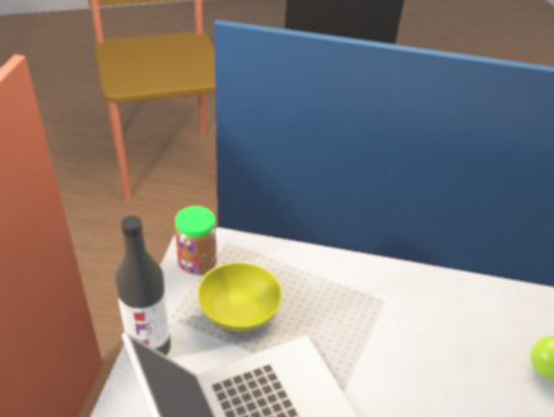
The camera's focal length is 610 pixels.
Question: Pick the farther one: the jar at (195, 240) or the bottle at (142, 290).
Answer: The jar

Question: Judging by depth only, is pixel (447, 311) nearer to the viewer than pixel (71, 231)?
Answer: Yes

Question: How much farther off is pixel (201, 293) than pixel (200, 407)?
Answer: 20.4 centimetres

